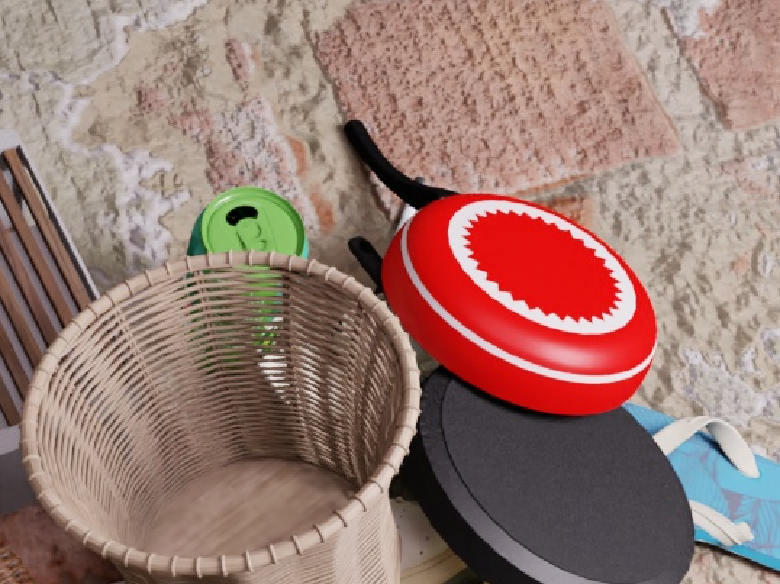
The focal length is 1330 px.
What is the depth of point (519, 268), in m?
0.97
